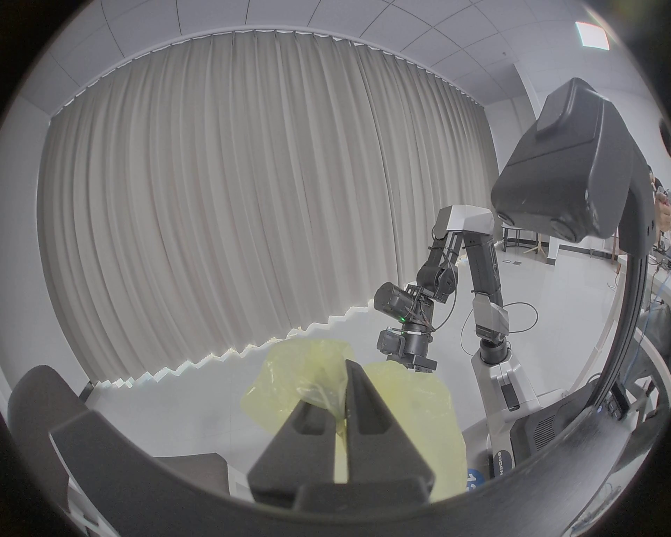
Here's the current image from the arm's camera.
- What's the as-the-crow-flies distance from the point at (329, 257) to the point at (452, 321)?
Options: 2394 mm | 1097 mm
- 1097 mm
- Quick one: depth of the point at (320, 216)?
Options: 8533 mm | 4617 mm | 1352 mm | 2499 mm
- 1352 mm
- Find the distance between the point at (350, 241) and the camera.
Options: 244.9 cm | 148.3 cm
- 148.3 cm
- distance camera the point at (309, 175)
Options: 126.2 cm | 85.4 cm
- 126.2 cm
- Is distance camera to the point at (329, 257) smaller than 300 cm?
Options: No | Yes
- Yes
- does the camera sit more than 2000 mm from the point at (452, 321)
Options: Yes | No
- No
